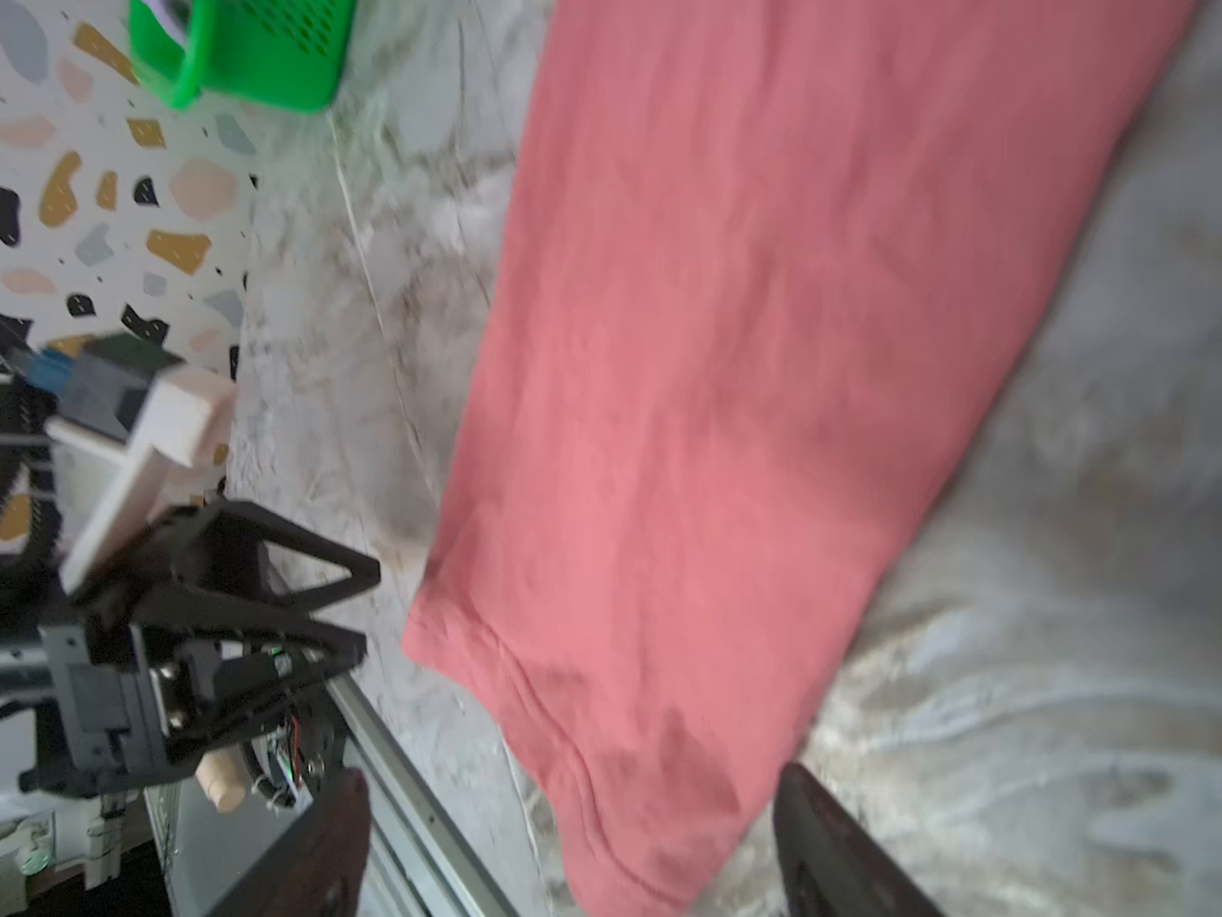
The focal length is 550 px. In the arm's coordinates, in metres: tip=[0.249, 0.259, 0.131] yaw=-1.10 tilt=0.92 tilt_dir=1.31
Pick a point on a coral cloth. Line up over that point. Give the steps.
Coral cloth: at (803, 184)
Going straight down, the gripper lands at: (800, 680)
Offset right in the picture ≈ 0.010 m
Offset up in the picture ≈ 0.142 m
Picture right, in the arm's axes = (cos(yaw), sin(yaw)) = (cos(-1.10), sin(-1.10)) = (0.454, -0.891)
Picture up, in the arm's axes = (-sin(yaw), cos(yaw)) = (0.891, 0.454)
Move = offset right · picture right + offset up · picture up = 0.010 · (0.454, -0.891) + 0.142 · (0.891, 0.454) = (0.131, 0.056) m
Target = tip + move = (0.249, 0.259) + (0.131, 0.056) = (0.380, 0.315) m
Length of the move = √(0.131² + 0.056²) = 0.142 m
Lined up before the move (within 0.02 m)? 0.142 ≥ 0.02, so no
